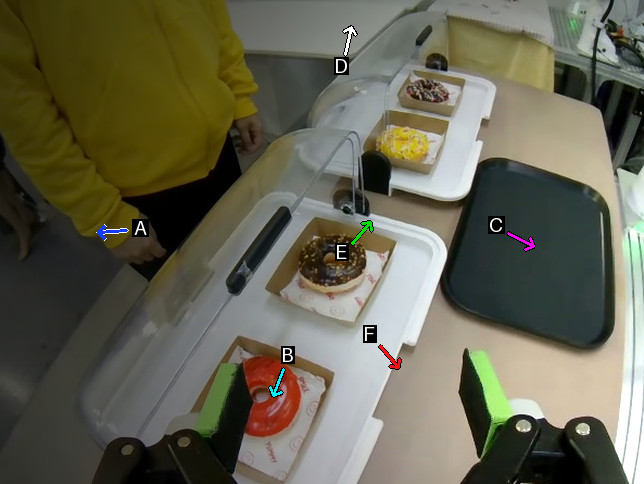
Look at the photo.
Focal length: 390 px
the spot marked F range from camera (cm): 45.0
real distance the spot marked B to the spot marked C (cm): 43.3
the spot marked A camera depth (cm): 52.5
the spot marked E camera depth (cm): 57.2
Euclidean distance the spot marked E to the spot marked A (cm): 41.1
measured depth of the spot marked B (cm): 40.1
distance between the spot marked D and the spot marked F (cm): 96.1
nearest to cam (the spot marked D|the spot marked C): spot marked C
